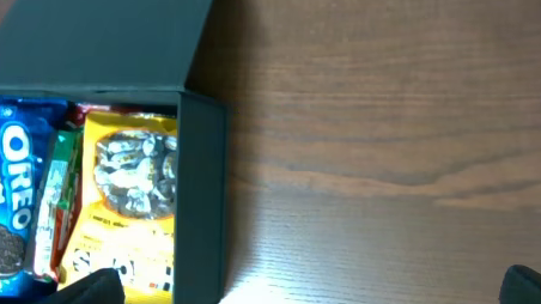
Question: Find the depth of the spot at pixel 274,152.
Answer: 34.2 centimetres

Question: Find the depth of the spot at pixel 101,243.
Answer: 31.3 centimetres

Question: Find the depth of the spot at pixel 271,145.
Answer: 34.3 centimetres

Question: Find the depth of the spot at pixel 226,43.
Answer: 35.7 centimetres

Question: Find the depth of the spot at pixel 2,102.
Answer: 34.3 centimetres

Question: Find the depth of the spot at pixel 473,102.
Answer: 29.6 centimetres

